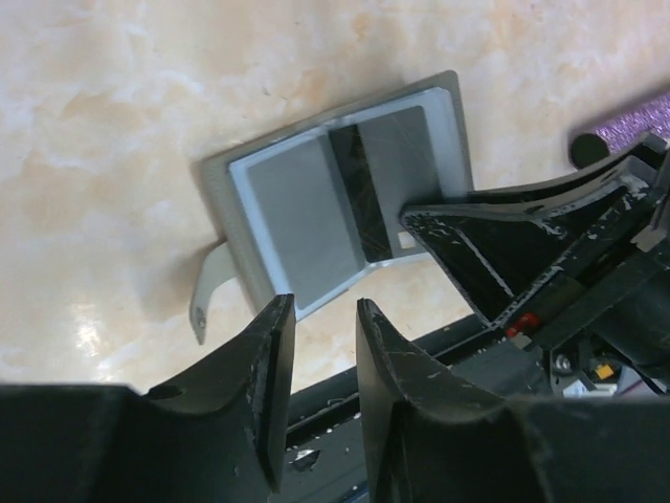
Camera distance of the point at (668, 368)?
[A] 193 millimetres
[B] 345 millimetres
A
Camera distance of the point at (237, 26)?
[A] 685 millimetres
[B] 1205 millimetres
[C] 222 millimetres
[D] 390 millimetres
C
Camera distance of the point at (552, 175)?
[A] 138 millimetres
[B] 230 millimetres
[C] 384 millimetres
C
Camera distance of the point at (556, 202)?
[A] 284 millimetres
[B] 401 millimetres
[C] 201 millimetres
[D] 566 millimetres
C
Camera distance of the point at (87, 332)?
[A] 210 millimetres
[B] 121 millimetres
A
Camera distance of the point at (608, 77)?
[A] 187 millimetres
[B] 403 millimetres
B
